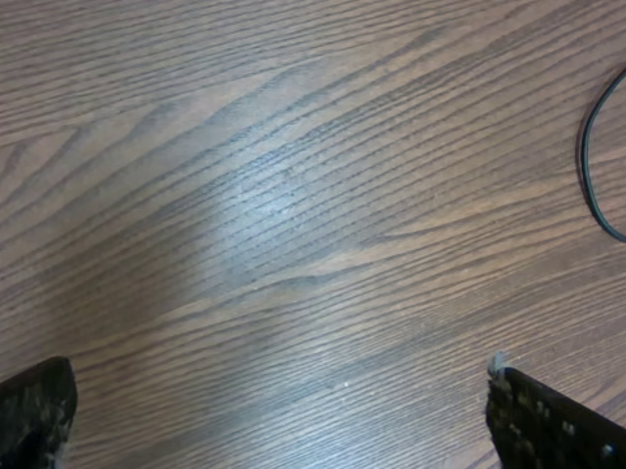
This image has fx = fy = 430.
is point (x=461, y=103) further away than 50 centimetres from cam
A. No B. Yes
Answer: A.
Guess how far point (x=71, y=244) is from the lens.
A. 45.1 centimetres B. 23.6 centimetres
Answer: B.
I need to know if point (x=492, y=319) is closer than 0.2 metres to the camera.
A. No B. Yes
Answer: A.
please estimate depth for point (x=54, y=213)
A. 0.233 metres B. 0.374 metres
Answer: A.
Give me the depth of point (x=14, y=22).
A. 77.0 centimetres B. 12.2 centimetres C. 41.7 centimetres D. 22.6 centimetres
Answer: D.
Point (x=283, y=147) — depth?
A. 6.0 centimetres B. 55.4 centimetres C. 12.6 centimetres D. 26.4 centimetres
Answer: D.
